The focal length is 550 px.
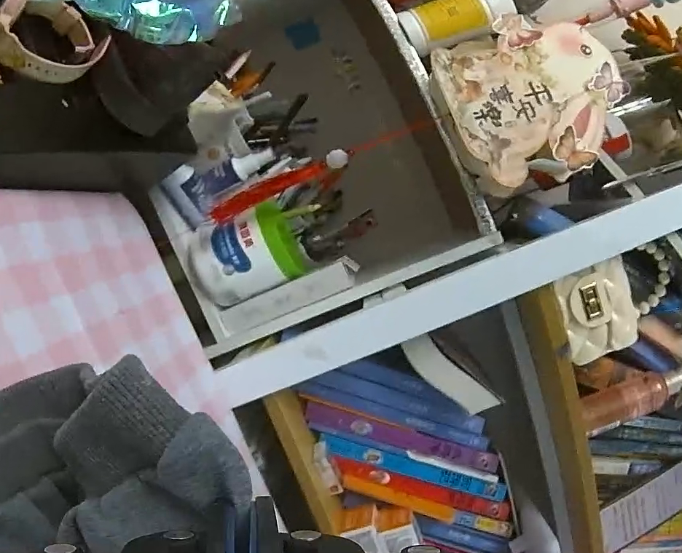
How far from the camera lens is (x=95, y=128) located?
34.3 centimetres

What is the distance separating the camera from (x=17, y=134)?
0.269m

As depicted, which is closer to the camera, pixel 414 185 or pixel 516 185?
pixel 516 185

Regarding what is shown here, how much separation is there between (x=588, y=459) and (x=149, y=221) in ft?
1.663

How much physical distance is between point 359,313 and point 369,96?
0.389 metres

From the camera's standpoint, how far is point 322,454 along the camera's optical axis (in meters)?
0.550

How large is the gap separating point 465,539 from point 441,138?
452 mm

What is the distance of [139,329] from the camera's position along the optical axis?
38.3cm

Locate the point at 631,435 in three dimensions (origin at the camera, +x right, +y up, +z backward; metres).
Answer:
(0.351, -0.167, -0.561)

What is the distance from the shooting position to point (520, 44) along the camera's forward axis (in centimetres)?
44.6

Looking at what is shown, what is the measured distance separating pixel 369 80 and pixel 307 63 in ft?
0.290

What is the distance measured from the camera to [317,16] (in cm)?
72.6

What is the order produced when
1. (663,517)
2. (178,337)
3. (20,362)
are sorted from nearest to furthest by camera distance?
(20,362), (178,337), (663,517)

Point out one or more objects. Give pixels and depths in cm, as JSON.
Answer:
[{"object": "grey garment", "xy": [44, 459], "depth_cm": 18.9}, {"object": "bookshelf", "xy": [416, 459], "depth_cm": 57.5}]

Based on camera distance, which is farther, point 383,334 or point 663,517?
point 663,517

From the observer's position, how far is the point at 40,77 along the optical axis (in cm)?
30.2

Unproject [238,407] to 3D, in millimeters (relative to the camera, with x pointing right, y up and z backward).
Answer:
(-97, -124, -502)

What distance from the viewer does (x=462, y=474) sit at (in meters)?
0.577
